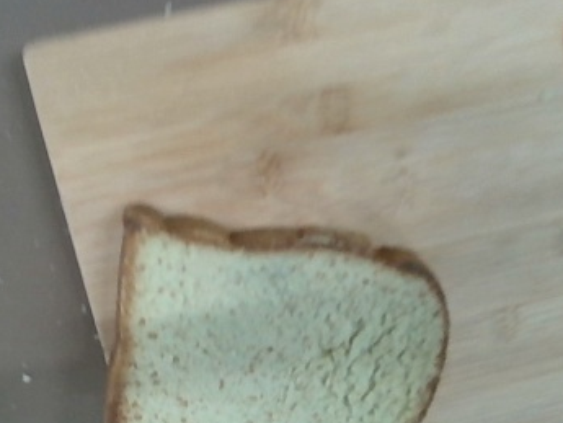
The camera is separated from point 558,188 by 0.29 m.
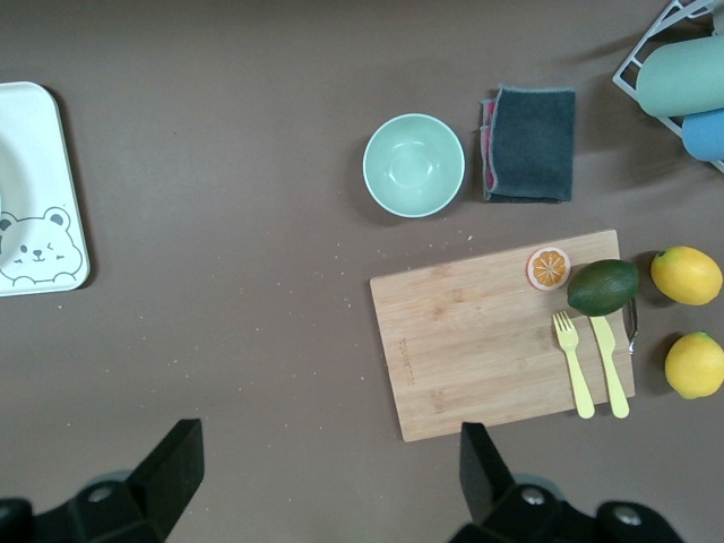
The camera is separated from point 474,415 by 0.61 m.
